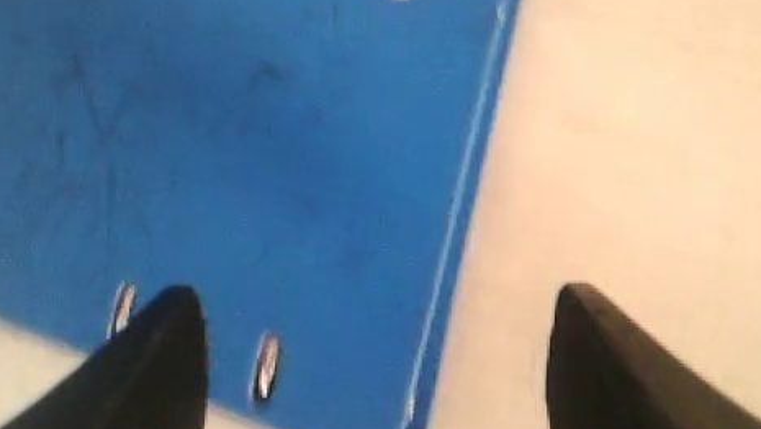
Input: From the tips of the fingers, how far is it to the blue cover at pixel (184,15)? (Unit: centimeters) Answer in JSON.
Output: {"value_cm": 9.3}
